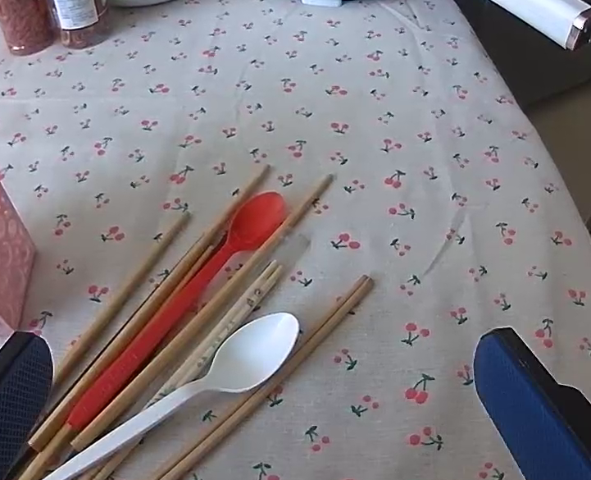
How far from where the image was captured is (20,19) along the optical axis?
403 mm

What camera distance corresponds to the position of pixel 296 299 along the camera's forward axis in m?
0.29

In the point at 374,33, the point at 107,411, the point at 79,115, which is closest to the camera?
the point at 107,411

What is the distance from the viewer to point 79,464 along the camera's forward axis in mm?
219

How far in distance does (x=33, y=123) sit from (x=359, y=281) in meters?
0.30

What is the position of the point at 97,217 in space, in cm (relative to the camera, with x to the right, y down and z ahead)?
(-13.4, -1.4, 32.4)

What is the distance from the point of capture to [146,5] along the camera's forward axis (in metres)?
0.49

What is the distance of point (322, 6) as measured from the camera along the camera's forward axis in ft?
1.59

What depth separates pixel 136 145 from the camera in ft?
1.20

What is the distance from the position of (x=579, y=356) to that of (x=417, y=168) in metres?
0.17

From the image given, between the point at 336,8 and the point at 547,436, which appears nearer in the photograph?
the point at 547,436

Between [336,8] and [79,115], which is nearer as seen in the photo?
[79,115]

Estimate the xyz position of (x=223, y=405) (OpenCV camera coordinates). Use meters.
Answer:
(-0.037, 0.087, 0.253)

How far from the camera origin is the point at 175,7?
48.4cm

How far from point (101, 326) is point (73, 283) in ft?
0.13

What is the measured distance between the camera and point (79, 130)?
1.229 feet

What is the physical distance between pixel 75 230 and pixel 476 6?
0.56 metres
